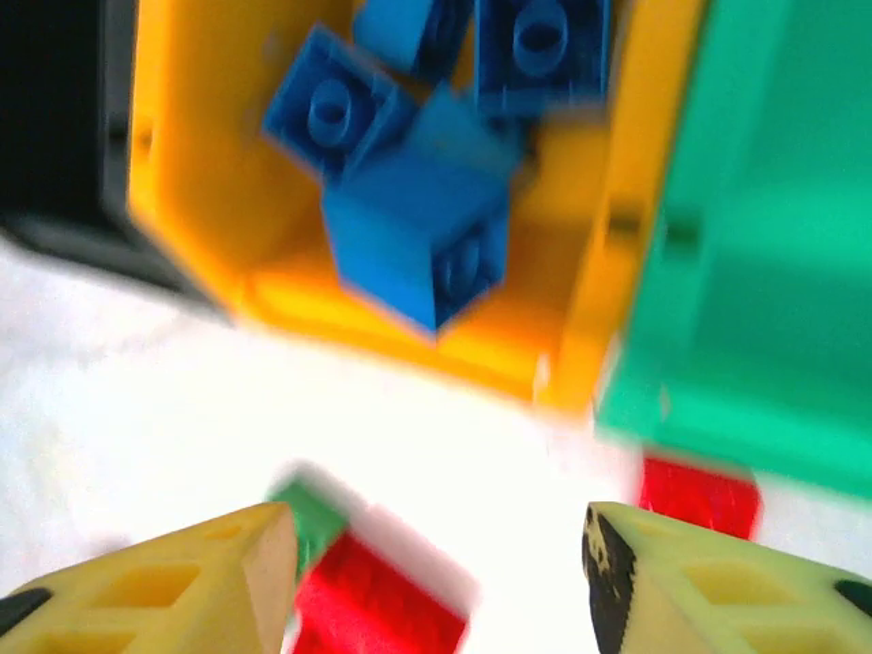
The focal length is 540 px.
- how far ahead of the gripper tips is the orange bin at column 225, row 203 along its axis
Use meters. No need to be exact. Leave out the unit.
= 0.08
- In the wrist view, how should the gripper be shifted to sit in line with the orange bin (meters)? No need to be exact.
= left 0.06, then up 0.04
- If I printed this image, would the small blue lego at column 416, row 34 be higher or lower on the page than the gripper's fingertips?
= Higher.
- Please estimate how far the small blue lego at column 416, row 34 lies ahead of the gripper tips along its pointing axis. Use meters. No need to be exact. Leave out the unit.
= 0.10
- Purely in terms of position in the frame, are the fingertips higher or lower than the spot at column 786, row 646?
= Higher.
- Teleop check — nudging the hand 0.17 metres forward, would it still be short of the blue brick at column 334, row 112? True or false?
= False.
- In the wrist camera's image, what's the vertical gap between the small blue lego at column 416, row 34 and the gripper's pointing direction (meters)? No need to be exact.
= up 0.08
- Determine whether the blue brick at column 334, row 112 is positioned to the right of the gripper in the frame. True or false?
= False.
